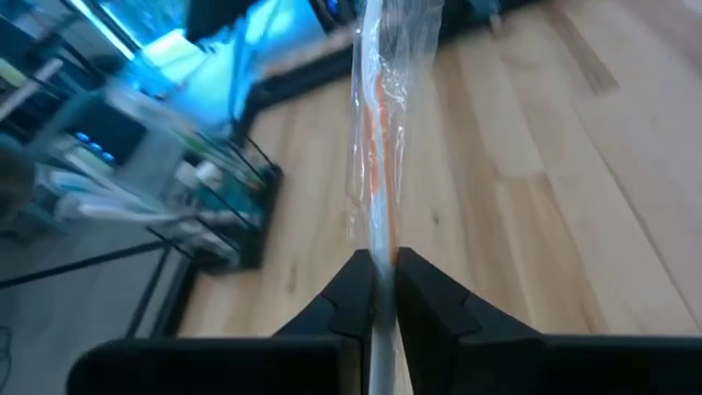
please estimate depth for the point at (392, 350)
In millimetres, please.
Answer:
101 mm
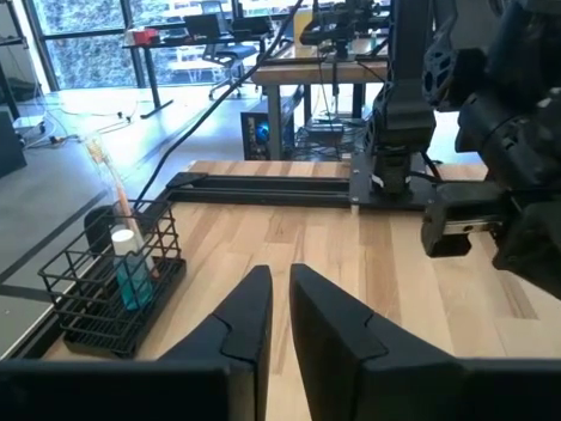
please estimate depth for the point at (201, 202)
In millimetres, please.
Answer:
654 mm
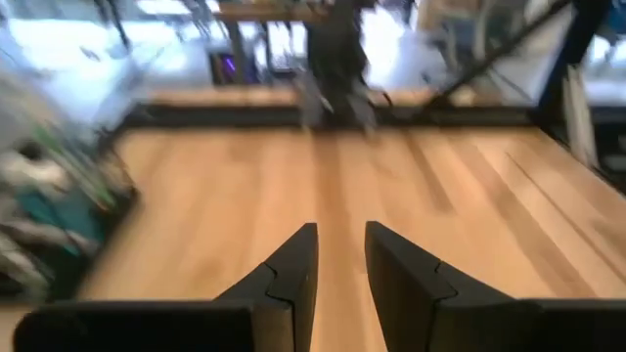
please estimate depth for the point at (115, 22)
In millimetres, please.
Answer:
3813 mm
